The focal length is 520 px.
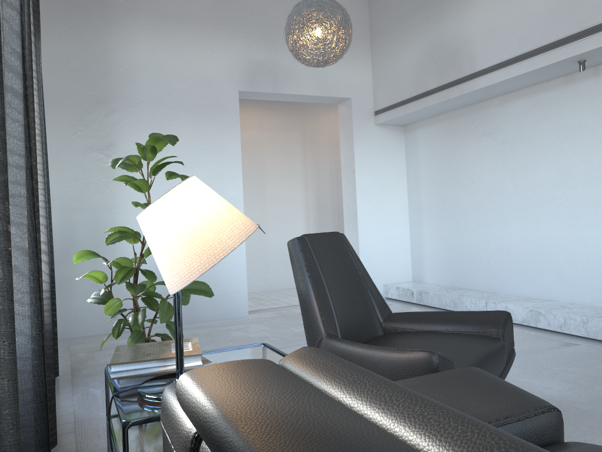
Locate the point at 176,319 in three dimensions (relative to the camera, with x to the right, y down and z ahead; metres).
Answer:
(-0.36, 0.33, 1.50)

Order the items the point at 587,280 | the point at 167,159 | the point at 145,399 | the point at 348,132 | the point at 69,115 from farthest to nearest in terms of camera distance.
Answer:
the point at 348,132, the point at 167,159, the point at 69,115, the point at 587,280, the point at 145,399

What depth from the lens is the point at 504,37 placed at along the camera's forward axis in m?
4.01

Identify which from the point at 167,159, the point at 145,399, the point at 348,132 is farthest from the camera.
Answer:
the point at 348,132

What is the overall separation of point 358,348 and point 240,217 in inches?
27.3

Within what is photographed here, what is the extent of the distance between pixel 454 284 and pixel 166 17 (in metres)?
3.76

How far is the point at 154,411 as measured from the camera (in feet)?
4.38

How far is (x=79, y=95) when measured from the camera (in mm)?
4461

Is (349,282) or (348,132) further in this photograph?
(348,132)

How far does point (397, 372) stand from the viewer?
1.69m

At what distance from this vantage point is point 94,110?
177 inches

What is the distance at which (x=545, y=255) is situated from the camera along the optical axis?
13.7 ft

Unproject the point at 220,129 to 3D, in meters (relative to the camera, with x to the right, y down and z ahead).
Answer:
(-0.77, -0.72, 4.97)

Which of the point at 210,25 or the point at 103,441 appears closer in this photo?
the point at 103,441

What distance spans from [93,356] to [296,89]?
10.3ft

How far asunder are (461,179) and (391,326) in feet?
9.88

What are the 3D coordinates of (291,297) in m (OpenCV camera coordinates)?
(-0.11, 1.07, 6.05)

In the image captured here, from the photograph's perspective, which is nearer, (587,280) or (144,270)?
(144,270)

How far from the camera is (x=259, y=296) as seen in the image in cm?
628

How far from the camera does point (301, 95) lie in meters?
5.38

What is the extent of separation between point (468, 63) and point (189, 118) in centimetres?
251

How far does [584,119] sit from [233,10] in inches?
129

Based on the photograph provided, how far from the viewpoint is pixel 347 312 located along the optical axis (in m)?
2.24
